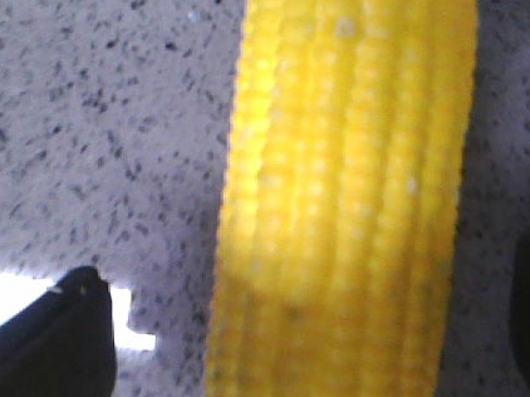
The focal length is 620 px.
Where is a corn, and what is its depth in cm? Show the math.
Location: (352, 104)
Edges: (226, 174), (457, 199)
Size in pixels = √((457 - 226)² + (199 - 174)²) = 232 px
Actual size ≈ 4.7 cm
Distance = focal length · actual size / size in pixels = 620 · 4.7 / 232 = 12.6 cm
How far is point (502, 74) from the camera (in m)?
0.163
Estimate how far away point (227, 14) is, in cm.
16.5
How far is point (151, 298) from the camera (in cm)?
16.0
